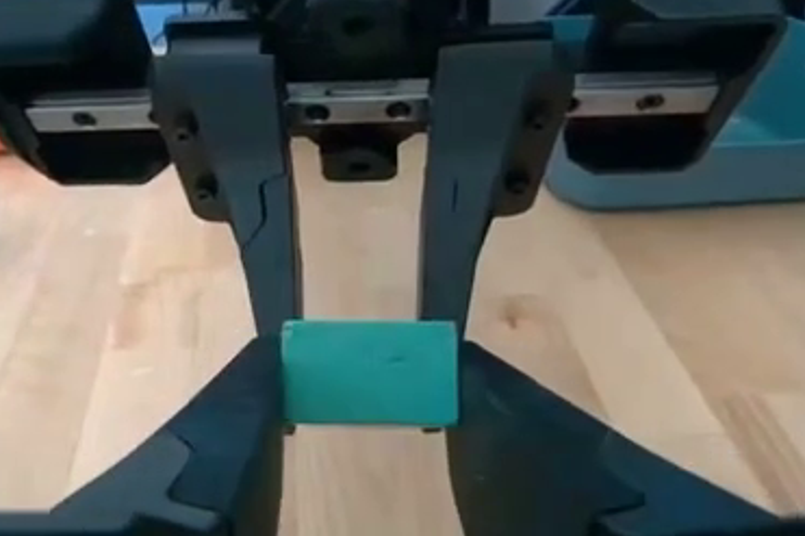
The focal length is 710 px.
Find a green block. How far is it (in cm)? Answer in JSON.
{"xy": [367, 369], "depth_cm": 9.5}
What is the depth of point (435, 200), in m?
0.15
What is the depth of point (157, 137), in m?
0.20
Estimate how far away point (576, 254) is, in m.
0.41
